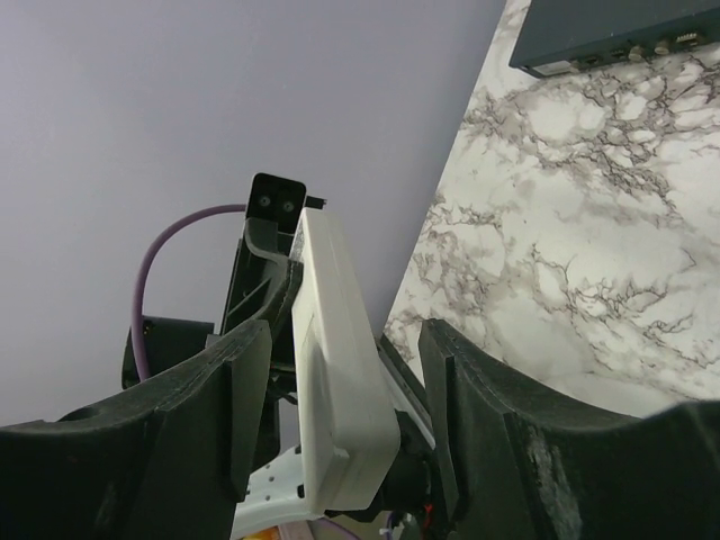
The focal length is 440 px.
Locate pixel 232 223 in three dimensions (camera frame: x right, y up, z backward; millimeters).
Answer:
(-191, 72, -645)

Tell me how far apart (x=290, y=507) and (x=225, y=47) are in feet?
1.821

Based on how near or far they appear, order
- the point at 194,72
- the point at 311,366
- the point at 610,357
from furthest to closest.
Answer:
the point at 194,72 → the point at 610,357 → the point at 311,366

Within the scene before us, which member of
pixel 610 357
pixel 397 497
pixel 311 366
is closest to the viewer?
pixel 311 366

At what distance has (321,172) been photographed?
0.657 meters

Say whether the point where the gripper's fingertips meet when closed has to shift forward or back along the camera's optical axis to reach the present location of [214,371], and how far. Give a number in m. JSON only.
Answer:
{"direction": "back", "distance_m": 0.053}

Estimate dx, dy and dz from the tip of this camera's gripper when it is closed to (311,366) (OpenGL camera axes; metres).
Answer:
(-0.012, -0.013, -0.006)

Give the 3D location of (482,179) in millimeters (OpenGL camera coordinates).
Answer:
(151, 118, -559)

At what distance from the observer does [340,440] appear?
0.117 meters

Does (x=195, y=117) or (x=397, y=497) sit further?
(x=195, y=117)

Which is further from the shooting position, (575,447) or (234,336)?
(234,336)

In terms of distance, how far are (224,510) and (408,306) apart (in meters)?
0.567

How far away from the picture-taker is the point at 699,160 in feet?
1.023

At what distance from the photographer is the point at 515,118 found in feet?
1.711

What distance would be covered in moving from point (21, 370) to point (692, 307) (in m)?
0.801

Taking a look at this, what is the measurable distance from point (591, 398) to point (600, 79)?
0.295 metres

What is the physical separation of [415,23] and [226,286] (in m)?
0.474

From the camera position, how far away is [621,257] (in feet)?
1.153

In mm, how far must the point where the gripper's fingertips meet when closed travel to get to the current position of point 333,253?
54

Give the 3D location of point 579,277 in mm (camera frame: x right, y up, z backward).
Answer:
(190, -4, -384)

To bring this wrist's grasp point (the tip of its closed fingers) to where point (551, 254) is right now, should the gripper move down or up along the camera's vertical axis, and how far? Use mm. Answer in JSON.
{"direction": "up", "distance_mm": 36}

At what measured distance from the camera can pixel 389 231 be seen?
0.715 meters

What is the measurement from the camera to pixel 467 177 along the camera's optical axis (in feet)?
1.942

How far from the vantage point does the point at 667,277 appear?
31.4 cm

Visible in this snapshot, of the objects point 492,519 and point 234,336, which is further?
point 234,336

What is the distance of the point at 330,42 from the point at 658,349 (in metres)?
0.536

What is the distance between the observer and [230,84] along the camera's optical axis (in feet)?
1.919
